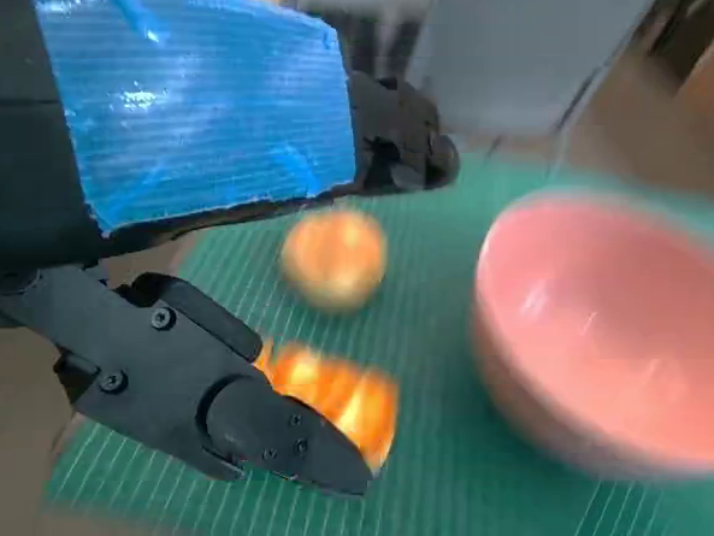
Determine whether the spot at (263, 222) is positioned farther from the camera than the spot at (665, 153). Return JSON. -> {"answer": false}
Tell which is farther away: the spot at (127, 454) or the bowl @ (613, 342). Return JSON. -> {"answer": "bowl @ (613, 342)"}
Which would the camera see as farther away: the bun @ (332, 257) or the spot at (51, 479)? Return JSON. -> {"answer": "bun @ (332, 257)"}
